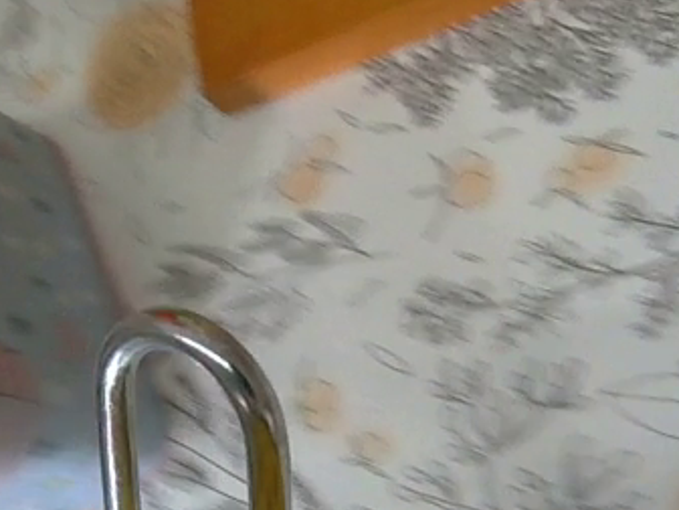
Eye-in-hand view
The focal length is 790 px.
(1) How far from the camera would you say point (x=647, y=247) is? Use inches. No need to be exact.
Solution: 7 inches.
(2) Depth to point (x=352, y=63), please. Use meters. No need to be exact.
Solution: 0.22 meters.
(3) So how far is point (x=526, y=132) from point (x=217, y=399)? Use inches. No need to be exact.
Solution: 4 inches.
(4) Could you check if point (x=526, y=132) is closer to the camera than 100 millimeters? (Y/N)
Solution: N.
